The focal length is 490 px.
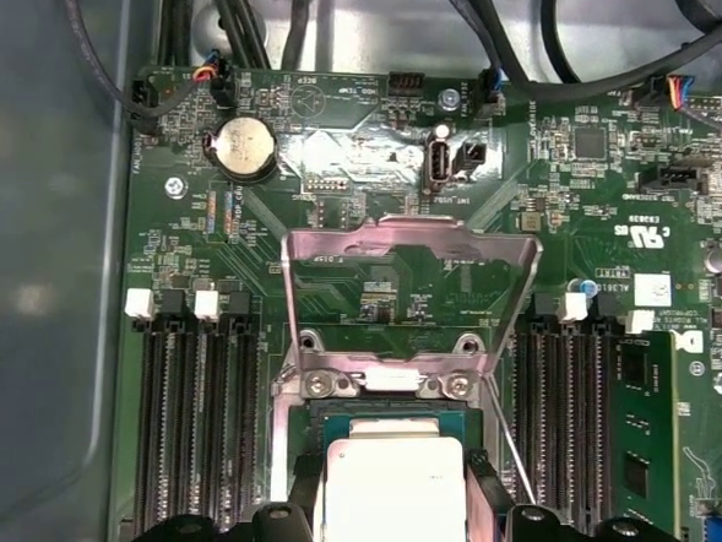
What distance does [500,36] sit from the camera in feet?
0.451

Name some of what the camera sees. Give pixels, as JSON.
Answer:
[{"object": "cpu cover", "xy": [407, 237]}]

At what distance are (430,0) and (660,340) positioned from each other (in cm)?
15.0

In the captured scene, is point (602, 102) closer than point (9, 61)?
No

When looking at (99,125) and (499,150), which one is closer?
(99,125)

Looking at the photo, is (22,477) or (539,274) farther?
(539,274)

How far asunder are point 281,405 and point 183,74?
0.120 metres

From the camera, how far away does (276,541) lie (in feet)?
0.302

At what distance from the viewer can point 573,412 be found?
0.162 metres

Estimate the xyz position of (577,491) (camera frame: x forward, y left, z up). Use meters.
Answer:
(0.160, -0.073, -0.074)

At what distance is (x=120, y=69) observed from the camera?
0.531ft

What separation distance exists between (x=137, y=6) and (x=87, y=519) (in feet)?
0.565

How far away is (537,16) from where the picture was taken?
19.2 cm

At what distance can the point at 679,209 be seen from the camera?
0.573ft

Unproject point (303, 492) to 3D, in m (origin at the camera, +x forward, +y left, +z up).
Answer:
(0.124, 0.015, -0.057)

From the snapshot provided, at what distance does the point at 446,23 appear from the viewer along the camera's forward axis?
0.192 meters

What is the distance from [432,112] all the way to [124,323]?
128 millimetres

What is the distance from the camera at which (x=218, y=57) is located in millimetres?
155
